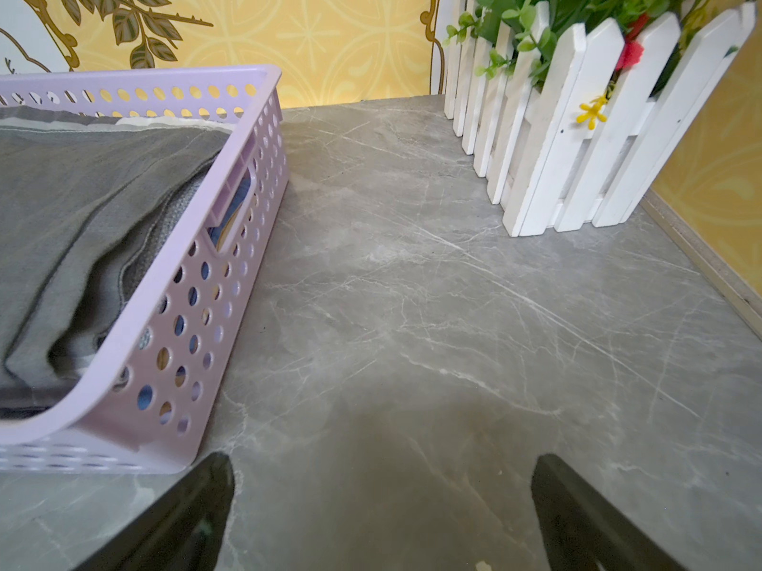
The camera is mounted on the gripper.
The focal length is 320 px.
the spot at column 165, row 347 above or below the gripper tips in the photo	above
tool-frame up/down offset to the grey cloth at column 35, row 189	up by 5.5 cm
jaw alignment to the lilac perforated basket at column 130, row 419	left by 8.4 cm; up by 0.2 cm
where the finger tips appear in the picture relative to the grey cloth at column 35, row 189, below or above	below
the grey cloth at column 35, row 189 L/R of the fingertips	left
